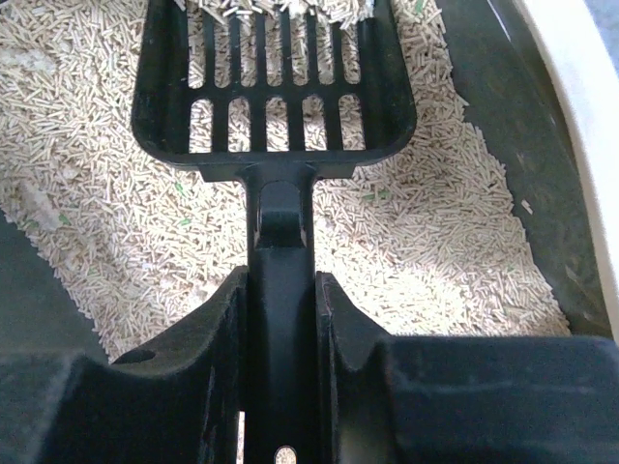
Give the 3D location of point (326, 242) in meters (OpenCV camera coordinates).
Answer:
(0.009, 0.005, 0.220)

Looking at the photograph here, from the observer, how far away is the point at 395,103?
0.159 meters

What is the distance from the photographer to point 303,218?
131 mm

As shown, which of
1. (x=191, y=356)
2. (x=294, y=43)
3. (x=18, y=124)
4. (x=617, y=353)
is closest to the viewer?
(x=617, y=353)

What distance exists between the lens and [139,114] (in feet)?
0.465

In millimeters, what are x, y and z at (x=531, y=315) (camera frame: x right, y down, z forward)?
(118, 44, 222)

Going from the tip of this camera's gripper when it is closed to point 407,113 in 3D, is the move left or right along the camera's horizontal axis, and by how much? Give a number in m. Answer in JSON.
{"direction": "right", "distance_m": 0.041}

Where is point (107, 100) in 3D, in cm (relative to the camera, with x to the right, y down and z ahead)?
(-9.9, -6.5, 20.3)

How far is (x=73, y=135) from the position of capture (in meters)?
0.209

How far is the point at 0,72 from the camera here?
0.192 meters

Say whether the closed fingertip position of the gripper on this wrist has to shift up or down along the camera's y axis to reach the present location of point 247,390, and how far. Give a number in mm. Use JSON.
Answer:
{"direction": "down", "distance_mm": 26}

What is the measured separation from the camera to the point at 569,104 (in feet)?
0.356

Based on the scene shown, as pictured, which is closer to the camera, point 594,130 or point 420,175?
point 594,130

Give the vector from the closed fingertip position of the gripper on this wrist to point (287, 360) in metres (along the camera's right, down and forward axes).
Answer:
(0.001, 0.017, -0.034)

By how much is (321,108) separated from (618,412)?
0.544 ft

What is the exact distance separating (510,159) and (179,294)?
0.177 m

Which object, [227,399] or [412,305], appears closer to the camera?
[227,399]

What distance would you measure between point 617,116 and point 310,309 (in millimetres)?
98

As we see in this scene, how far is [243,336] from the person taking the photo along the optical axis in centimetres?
12.5

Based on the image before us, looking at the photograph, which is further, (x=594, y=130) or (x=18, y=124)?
(x=18, y=124)

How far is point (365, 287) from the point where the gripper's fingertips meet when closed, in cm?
8.3

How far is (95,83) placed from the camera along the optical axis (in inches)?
7.80

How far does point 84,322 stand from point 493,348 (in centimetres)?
24.3

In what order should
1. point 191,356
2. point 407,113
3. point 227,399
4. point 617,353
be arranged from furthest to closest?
point 407,113 > point 227,399 > point 191,356 > point 617,353

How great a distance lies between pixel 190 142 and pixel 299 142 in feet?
0.144

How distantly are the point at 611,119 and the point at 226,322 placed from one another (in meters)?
0.113

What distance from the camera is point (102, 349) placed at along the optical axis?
9.15 inches
